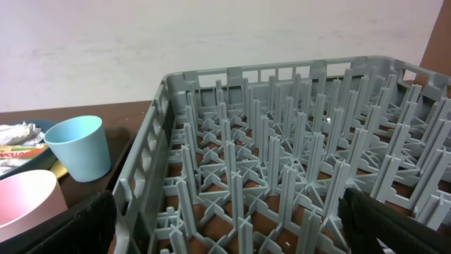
how far do the fingers have to go forward to get to the pinkish-white cup
Measure in millimeters. A rough figure will do. Number only. Answer: 122
Side offset from my fingertips to the pinkish-white cup (millimeters)? A rough figure will do. Number only. Count right as positive. Answer: -213
